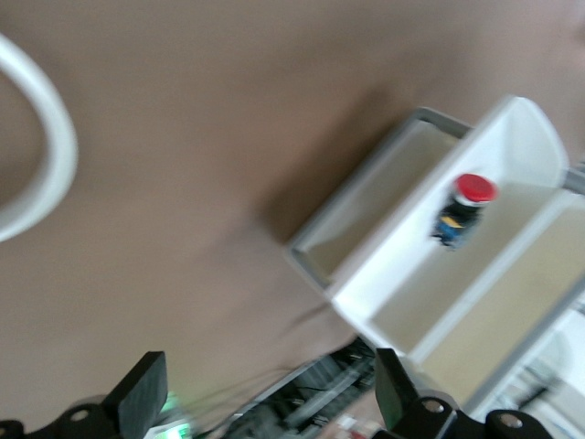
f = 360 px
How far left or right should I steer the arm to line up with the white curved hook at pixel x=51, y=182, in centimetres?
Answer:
It's 17.8 cm to the left.
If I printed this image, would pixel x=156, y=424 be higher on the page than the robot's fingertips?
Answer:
No.
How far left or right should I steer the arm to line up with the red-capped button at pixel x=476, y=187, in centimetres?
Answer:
It's 18.5 cm to the right.
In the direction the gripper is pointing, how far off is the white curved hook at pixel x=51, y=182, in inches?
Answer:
The white curved hook at pixel x=51, y=182: 4.5 in.
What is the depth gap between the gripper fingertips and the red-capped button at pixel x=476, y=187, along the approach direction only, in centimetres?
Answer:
18.5 cm forward.
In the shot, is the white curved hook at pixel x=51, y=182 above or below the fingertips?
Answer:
In the shot, the white curved hook at pixel x=51, y=182 is above the fingertips.
